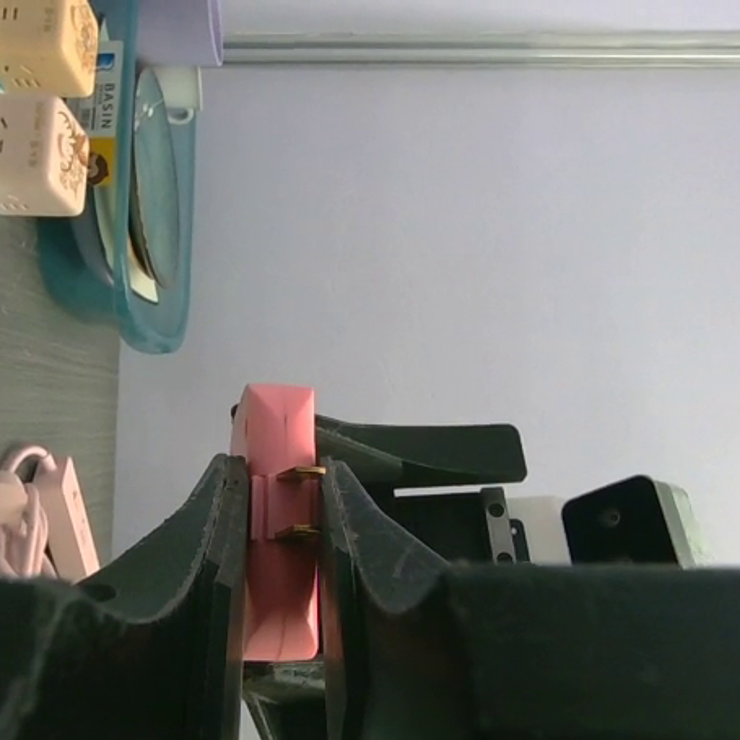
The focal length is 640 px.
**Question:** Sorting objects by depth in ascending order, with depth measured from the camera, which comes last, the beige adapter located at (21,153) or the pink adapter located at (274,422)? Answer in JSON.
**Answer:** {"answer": "the beige adapter"}

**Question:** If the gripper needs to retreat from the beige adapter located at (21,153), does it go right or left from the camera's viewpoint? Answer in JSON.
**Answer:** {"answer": "right"}

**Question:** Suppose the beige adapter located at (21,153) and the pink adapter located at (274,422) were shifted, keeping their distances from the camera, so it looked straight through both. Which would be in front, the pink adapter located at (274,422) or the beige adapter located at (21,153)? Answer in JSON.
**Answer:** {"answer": "the pink adapter"}

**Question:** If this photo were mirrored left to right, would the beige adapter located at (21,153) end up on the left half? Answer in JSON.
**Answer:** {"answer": "no"}

